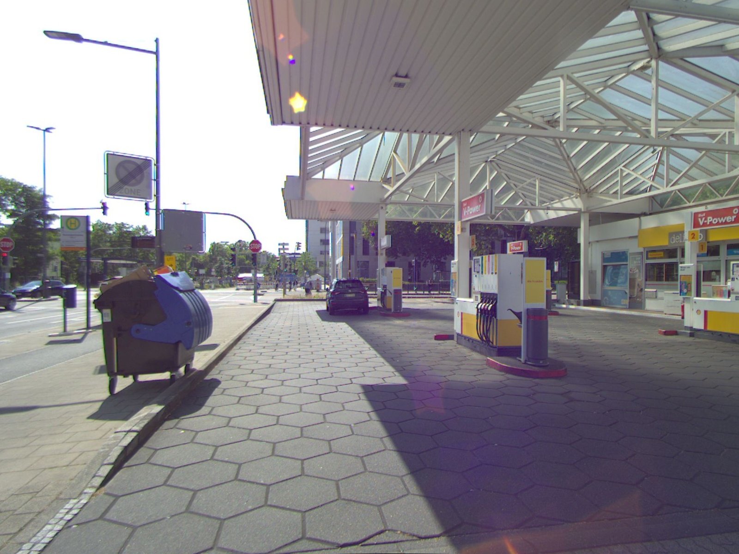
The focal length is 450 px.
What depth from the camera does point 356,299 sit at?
19368 millimetres

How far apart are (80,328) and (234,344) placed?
6512 mm

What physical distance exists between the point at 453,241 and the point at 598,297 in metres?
16.1

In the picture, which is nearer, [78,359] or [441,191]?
[78,359]

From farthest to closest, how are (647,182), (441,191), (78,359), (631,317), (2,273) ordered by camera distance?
(2,273)
(441,191)
(647,182)
(631,317)
(78,359)

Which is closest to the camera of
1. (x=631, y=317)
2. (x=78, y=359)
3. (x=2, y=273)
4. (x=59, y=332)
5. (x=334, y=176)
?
(x=78, y=359)

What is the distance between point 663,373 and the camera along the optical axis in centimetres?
684

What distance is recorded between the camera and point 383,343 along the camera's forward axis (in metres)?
9.72

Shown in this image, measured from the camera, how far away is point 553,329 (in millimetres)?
12103

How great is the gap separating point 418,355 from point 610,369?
3277 mm

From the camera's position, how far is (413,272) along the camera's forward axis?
74.9 m

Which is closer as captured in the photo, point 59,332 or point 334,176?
point 59,332

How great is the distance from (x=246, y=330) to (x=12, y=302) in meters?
21.4

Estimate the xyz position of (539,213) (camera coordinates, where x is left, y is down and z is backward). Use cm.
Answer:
(-1047, -375, -2744)

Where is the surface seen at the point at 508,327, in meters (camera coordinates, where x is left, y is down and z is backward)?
(-2.64, 0.92, -8.49)

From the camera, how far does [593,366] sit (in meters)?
7.48

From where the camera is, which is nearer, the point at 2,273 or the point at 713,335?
the point at 713,335

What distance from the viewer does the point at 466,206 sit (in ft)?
33.8

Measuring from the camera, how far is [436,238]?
253 ft

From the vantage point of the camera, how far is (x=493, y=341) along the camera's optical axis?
8556mm

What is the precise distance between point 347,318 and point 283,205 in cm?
1239

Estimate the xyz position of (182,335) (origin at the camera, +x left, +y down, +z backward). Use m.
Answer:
(2.44, 0.74, -6.11)

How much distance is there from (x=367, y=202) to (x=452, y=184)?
41.3ft
